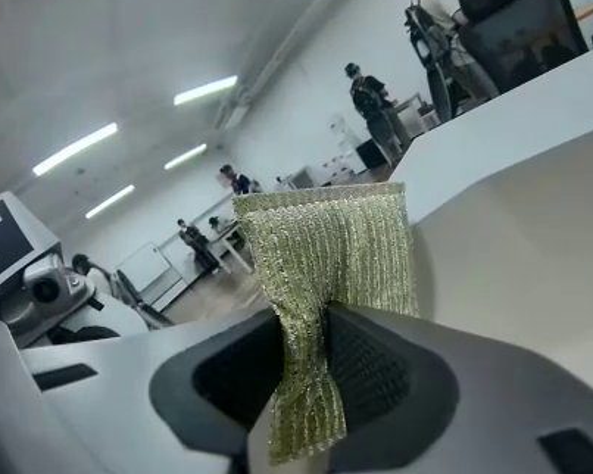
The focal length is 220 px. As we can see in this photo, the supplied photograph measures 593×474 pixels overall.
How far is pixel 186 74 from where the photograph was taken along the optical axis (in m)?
3.100

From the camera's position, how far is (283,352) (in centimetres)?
10.4

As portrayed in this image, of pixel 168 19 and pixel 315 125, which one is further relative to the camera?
pixel 315 125

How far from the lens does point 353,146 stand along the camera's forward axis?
12.679 feet

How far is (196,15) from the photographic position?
207.0 cm

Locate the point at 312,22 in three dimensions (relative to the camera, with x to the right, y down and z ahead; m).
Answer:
(0.242, -3.680, 2.790)

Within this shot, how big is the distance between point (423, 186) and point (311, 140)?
4.518 metres

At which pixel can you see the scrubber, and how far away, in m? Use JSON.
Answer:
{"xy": [331, 242], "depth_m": 0.107}

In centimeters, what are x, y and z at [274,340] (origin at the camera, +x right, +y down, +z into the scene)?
(-1.0, 4.6, 9.7)

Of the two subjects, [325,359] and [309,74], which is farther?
[309,74]

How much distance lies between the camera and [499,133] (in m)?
0.284

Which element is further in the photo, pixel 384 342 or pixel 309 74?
pixel 309 74

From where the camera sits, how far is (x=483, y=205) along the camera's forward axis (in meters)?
0.101

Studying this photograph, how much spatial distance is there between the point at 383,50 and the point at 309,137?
2267mm

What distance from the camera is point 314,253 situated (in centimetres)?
10.4

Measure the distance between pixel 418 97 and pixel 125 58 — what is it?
4211 millimetres

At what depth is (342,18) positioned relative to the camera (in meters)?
2.505

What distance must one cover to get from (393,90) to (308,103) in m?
1.764
